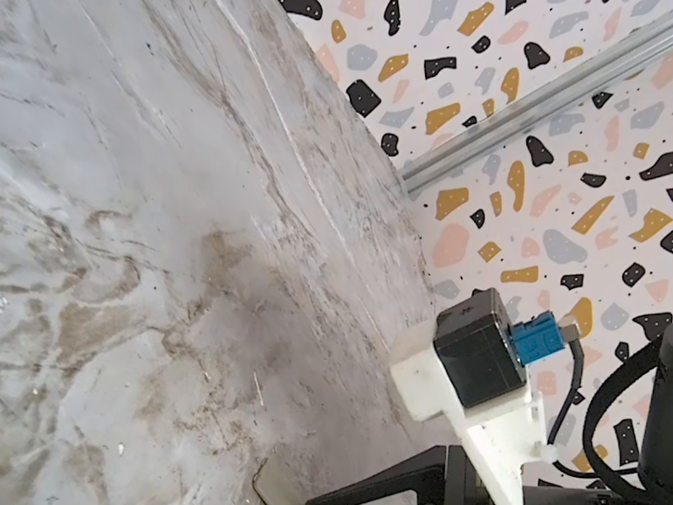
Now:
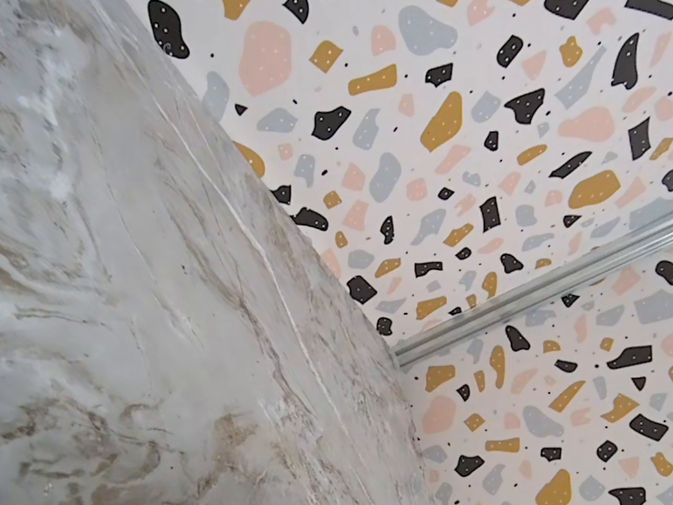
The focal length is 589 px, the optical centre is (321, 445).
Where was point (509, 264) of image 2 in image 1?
[533, 56]
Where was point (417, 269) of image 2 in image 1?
[427, 68]
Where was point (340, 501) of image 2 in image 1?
[349, 334]
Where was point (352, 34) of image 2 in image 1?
out of view
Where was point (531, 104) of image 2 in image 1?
out of view
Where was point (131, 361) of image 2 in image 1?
[93, 158]
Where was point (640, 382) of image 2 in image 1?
out of view
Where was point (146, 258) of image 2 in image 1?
[99, 28]
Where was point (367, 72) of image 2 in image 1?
out of view
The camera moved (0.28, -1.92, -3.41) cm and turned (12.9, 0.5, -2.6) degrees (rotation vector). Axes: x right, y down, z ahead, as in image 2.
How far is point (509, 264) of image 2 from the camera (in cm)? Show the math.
Match in image 1: (533, 56)
Lens distortion: small, but non-square pixels can throw off triangulation
Depth by eye ≈ 85.1 cm
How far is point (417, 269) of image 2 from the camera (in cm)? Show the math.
Match in image 1: (427, 68)
Lens distortion: small, but non-square pixels can throw off triangulation
Depth by eye ≈ 82.5 cm
